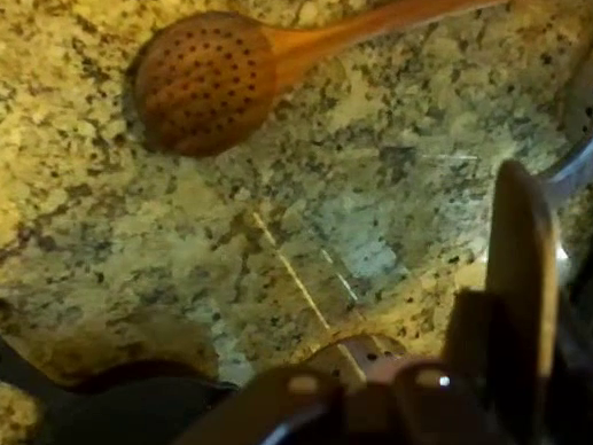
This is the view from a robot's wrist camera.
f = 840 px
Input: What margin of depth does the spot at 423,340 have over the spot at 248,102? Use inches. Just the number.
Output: 8.6
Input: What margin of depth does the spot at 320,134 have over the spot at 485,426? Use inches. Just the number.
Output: 16.8
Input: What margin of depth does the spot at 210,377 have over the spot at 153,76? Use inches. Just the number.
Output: 6.4
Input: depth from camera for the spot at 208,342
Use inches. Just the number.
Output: 23.5
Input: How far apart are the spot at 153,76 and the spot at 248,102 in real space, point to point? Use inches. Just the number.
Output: 2.3
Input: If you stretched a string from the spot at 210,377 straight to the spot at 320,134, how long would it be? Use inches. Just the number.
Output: 7.9
